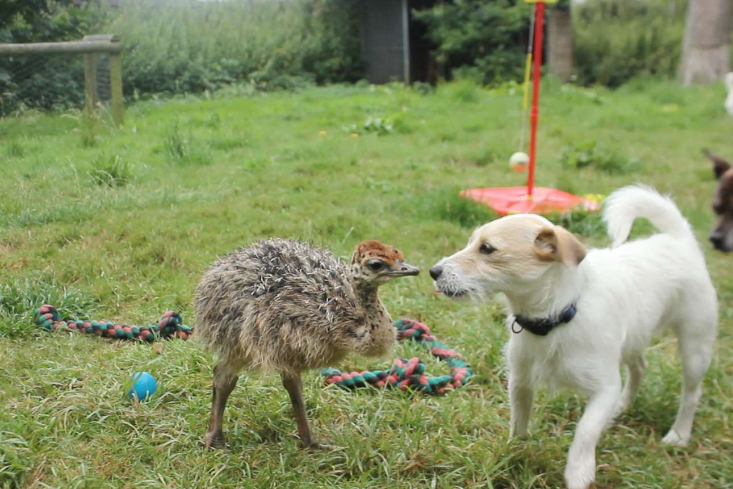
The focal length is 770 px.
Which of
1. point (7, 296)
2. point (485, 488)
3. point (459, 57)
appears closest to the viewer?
point (485, 488)

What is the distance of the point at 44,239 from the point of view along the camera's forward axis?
400cm

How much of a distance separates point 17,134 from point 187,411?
5.86ft

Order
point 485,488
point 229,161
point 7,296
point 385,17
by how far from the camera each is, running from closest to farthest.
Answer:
point 485,488 → point 7,296 → point 229,161 → point 385,17

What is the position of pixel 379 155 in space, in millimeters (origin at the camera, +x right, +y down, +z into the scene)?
(146, -989, 8555)

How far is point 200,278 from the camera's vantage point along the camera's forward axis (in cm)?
369

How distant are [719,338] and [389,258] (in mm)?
3165

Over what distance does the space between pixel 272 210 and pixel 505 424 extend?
261 cm

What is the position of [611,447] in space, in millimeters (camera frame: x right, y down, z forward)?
(1224, 1015, 3824)

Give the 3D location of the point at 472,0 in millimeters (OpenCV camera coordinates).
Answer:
(2421, -5567, 17469)

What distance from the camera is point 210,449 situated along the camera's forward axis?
322 centimetres

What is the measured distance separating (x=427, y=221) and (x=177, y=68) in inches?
98.4

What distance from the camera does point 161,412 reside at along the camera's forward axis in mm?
3465

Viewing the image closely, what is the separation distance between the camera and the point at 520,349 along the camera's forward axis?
347cm

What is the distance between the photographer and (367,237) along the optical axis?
586 cm

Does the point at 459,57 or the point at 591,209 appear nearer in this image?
the point at 591,209

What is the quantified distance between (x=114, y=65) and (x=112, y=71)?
0.15ft

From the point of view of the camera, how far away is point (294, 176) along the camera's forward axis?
6.66m

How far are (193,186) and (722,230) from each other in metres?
4.04

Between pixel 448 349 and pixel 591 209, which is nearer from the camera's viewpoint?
pixel 448 349

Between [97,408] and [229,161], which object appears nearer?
[97,408]

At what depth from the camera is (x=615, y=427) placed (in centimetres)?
411

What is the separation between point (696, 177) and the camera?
30.9 feet
